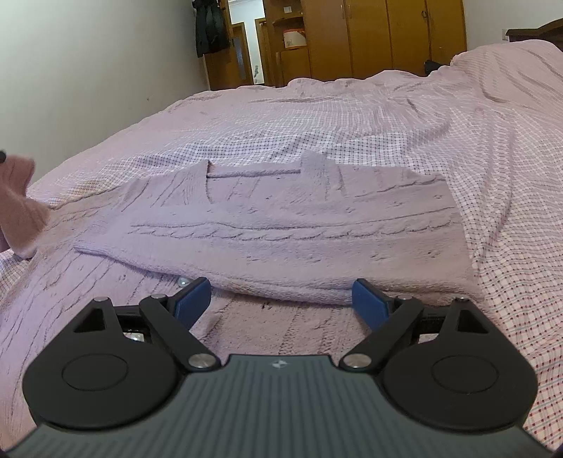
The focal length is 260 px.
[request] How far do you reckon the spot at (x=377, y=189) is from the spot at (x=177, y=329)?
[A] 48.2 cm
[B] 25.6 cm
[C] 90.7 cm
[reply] B
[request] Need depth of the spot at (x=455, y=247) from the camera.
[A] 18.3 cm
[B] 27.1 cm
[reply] A
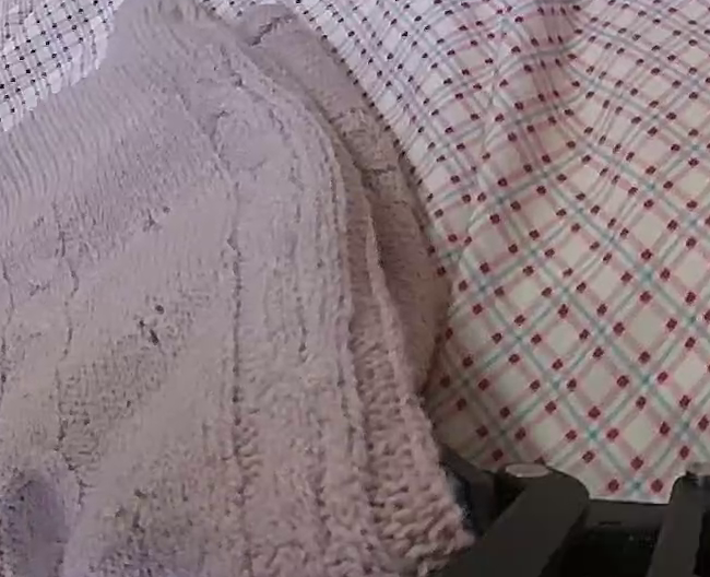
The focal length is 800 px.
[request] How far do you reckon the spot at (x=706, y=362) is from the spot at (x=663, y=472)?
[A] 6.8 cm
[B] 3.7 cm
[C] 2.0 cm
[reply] C
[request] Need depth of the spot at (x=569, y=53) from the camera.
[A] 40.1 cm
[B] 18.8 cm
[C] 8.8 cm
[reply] B
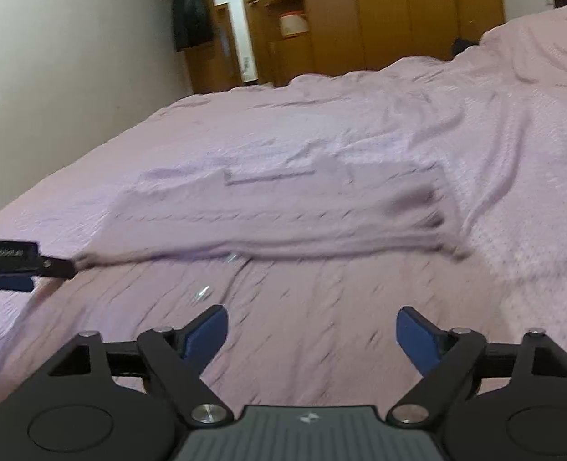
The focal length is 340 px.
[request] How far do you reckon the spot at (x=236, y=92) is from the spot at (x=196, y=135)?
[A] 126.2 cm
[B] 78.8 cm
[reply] B
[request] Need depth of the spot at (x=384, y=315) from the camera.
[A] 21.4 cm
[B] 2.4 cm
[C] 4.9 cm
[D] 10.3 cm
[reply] A
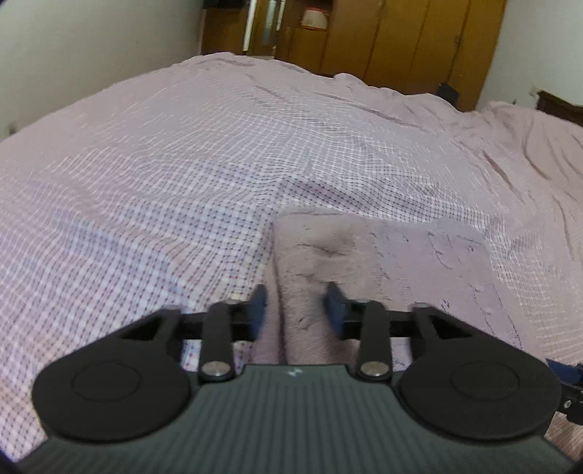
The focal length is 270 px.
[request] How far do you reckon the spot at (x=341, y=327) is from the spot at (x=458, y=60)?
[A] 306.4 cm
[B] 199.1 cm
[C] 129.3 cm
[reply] A
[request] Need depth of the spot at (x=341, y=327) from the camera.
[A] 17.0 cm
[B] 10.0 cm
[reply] B
